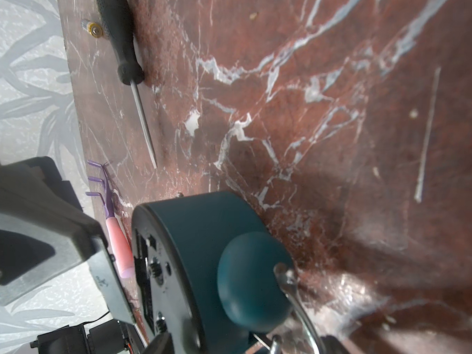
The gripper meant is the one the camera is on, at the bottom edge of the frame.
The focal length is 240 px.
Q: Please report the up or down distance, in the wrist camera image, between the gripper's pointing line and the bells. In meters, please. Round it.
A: 0.03 metres up
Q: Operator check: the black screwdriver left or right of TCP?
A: Left
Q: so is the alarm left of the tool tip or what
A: Yes
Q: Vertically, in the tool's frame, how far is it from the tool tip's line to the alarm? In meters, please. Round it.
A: 0.03 metres up
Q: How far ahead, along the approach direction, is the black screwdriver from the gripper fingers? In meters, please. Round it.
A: Around 0.17 metres
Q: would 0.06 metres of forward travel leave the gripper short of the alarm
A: No
